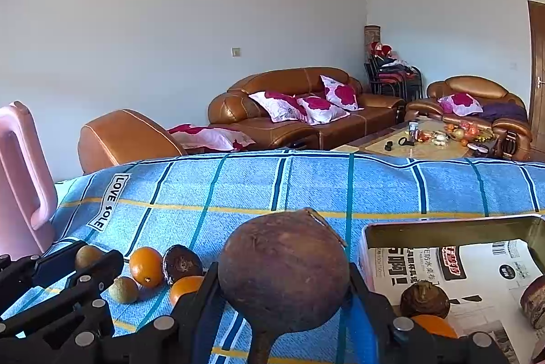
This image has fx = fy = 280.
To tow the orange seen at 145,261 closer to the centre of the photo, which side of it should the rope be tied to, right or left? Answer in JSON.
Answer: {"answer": "right"}
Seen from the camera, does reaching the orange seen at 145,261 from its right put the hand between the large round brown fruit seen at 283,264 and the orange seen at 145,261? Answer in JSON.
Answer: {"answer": "yes"}
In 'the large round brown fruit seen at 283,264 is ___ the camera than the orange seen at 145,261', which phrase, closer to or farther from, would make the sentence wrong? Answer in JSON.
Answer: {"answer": "farther from"}
